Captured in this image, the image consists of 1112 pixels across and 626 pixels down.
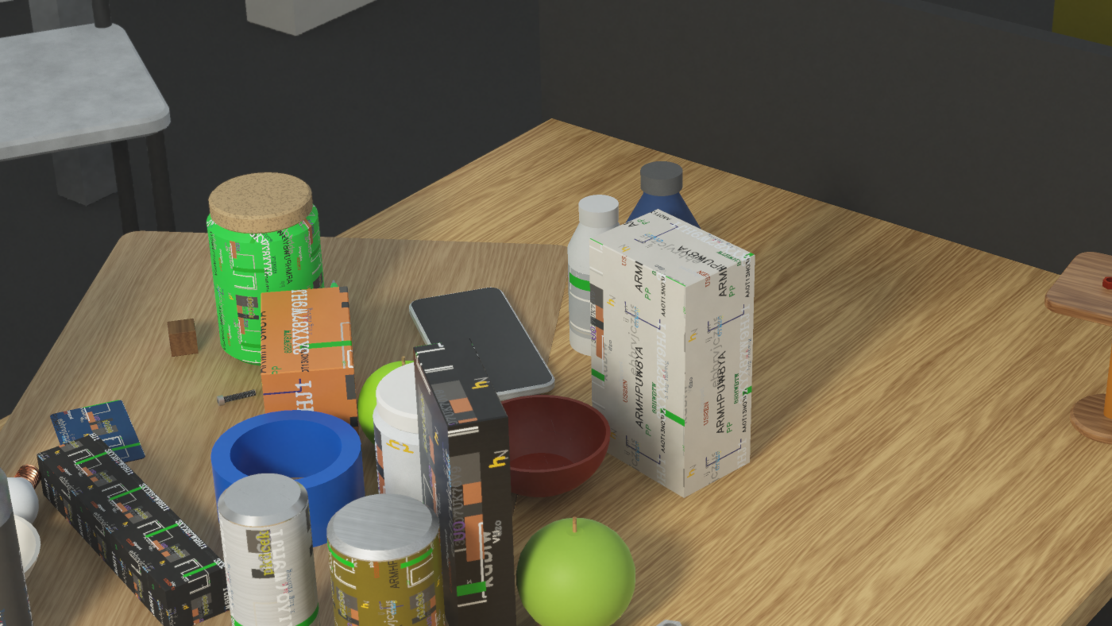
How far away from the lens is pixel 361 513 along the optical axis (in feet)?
4.209

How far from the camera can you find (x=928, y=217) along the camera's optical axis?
1.830m

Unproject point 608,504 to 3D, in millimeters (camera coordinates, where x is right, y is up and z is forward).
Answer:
(36, -132, 1500)

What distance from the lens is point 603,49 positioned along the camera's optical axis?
1.983m

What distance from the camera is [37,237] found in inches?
154.40

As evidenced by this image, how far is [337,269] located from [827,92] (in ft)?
1.440

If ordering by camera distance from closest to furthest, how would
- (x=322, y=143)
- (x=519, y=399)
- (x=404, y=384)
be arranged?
(x=404, y=384) → (x=519, y=399) → (x=322, y=143)

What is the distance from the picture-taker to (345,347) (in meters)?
1.543

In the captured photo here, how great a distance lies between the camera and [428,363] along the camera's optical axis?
4.383 ft

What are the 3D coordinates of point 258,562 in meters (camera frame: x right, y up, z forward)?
(-0.174, -0.146, 1.273)

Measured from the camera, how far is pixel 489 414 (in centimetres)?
128.3

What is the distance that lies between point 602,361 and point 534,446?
0.272 ft

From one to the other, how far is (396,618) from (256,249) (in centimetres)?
43.1

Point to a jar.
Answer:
(260,252)

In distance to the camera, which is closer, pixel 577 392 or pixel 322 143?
pixel 577 392

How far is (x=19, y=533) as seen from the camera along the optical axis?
144.5cm

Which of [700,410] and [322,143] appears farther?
[322,143]

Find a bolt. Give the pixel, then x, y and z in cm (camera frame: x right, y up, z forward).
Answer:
(234,396), at (-24.0, -6.2, 162.4)

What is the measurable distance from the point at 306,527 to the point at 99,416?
0.383m
